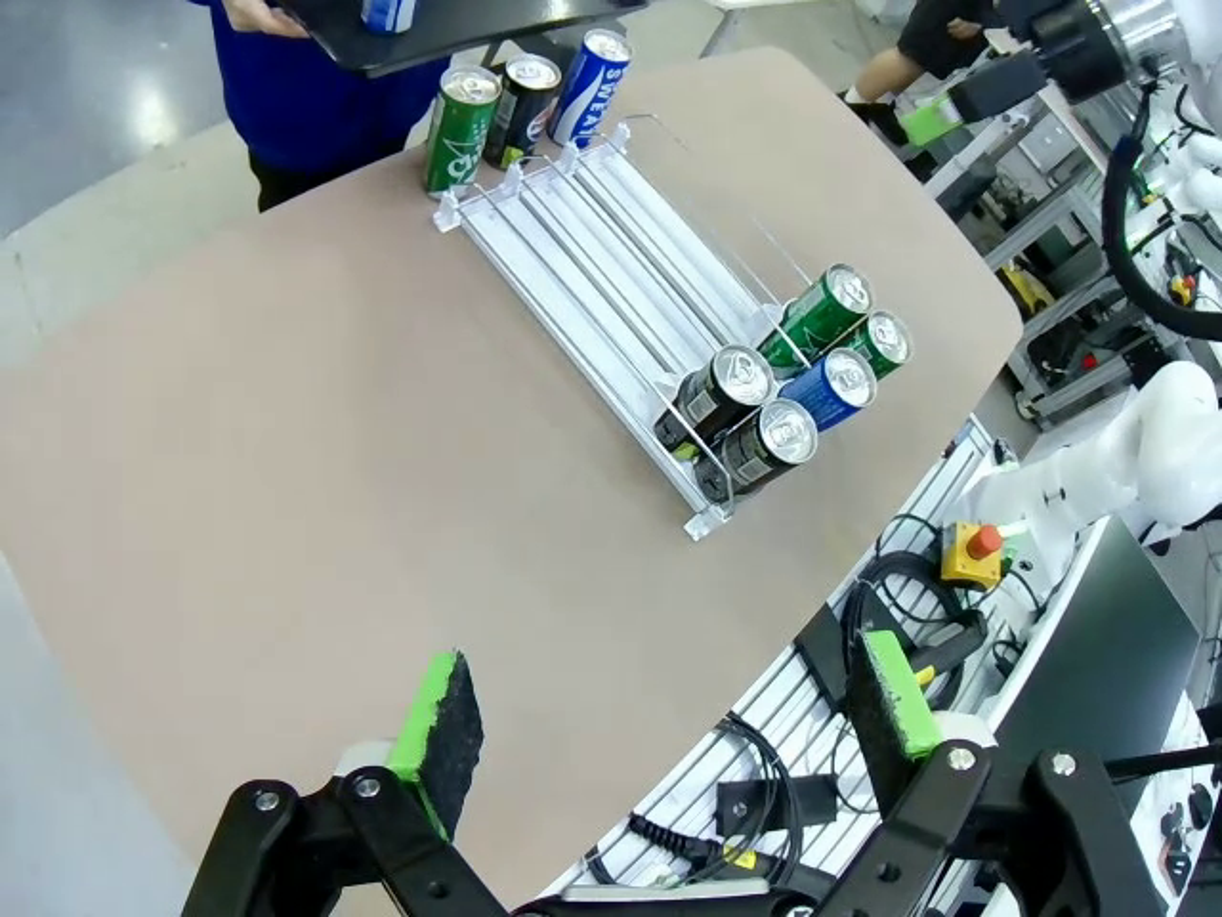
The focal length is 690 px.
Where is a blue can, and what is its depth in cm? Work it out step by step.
Position in the image: (837, 386)
Endpoints: (815, 365), (853, 416)
Size in the image = √((853 − 815)² + (416 − 365)²) = 64 px
True size ≈ 5.0 cm
Depth = focal length × true size ÷ size in the image = 690 × 5.0 ÷ 64 = 53.9 cm
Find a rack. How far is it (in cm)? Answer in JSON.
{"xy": [634, 291], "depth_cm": 64.6}
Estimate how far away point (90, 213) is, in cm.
128.9
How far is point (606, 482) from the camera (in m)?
0.58
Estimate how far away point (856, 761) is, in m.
0.73
